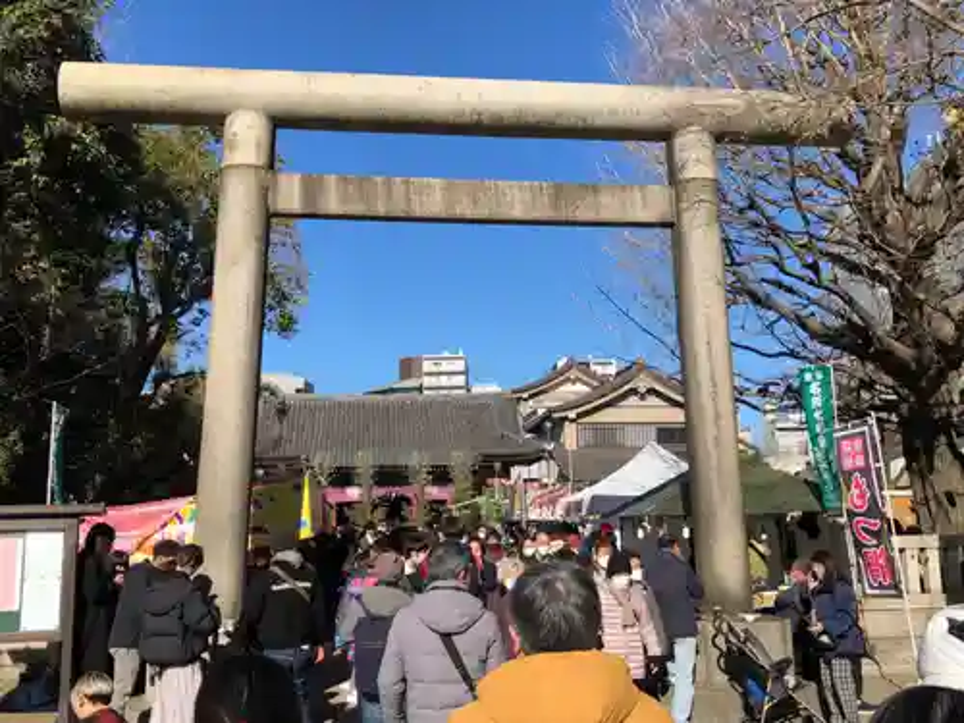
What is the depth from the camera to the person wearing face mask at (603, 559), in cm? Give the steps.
Edge pixels: (608, 540), (595, 580)
Actual size parallel to the image plane ≈ 34.3 cm
Apparent size = √((608 - 595)² + (580 - 540)²) = 42 px
Focal length ≈ 880 px
Depth = focal length · actual size / apparent size = 880 · 34.3 / 42 = 718.7 cm
